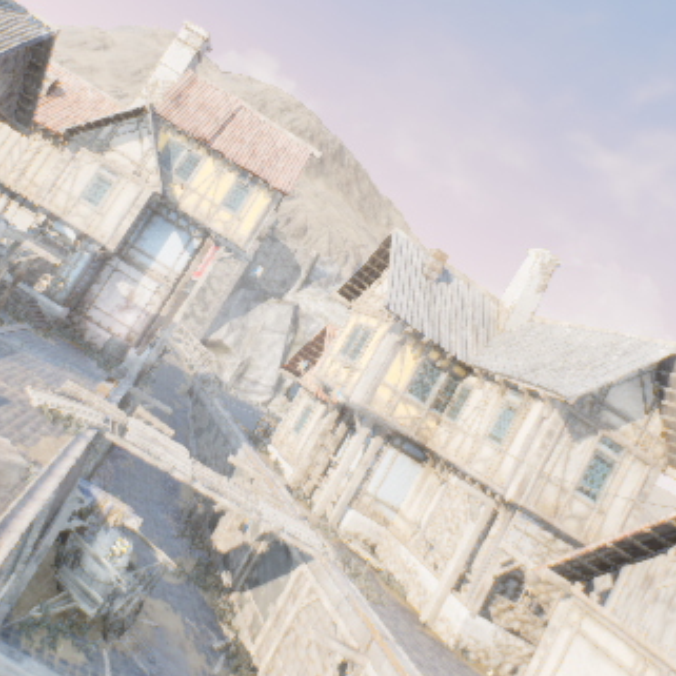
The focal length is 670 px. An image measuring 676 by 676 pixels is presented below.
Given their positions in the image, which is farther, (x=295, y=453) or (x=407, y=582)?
(x=295, y=453)

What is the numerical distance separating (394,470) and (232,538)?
20.2 feet

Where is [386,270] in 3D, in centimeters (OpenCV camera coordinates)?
(175, -268, 2532)

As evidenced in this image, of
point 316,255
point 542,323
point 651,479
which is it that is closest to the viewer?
point 651,479

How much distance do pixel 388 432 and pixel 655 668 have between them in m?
10.7

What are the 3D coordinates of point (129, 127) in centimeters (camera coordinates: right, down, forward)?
(-891, -903, 2703)

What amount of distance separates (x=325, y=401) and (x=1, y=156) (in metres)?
17.3

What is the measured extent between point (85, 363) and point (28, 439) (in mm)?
11445

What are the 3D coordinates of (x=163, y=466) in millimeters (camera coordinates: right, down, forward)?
(-4564, 3163, 17883)

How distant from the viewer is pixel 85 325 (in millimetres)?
27768

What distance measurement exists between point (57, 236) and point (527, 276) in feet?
61.1

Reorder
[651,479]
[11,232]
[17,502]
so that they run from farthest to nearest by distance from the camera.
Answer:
1. [651,479]
2. [11,232]
3. [17,502]

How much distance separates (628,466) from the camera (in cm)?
2069

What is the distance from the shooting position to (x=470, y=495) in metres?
20.0

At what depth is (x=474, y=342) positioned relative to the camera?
24.2 metres

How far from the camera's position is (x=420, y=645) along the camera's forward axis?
17774 mm

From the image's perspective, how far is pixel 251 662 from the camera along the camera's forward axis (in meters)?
19.5

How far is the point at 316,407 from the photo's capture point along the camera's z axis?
96.0 feet

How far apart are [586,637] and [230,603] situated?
1041cm

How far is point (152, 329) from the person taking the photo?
93.1ft

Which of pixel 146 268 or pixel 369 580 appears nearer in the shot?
pixel 369 580

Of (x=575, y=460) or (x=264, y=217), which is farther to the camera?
(x=264, y=217)

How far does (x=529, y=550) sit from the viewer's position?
20170mm
